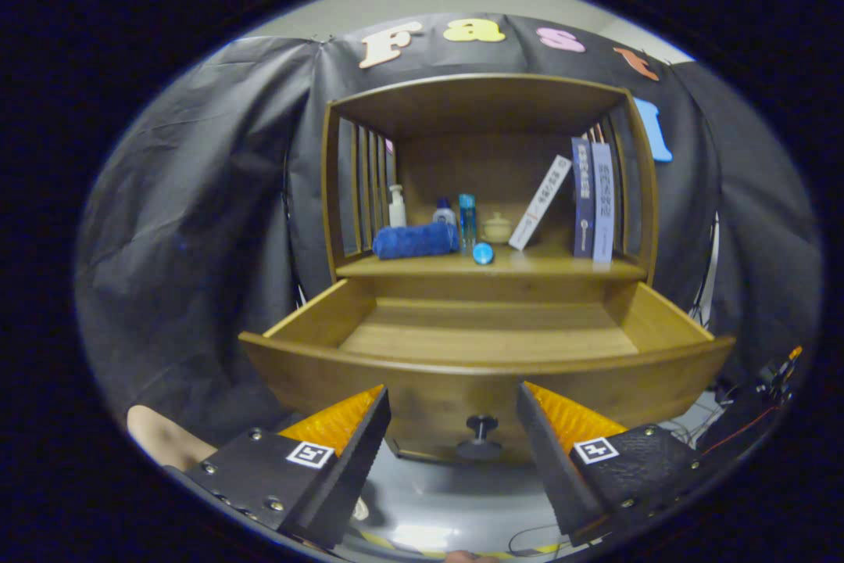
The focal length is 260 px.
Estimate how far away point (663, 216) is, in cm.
60.5
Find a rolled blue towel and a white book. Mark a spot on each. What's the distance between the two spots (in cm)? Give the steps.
Rolled blue towel: at (413, 240), depth ≈ 47.0 cm
White book: at (541, 202), depth ≈ 47.4 cm
Gap across the image ≈ 27.1 cm
Depth gap = 47.4 − 47.0 = 0.4 cm
Total distance = √(gap across the image² + depth gap²) = √(27.1² + 0.4²) = 27.1 cm
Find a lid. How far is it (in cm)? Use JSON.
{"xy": [497, 227], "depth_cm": 57.2}
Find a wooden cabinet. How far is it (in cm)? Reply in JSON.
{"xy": [488, 117], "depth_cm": 47.6}
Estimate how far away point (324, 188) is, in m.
0.367
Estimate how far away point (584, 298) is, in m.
0.488
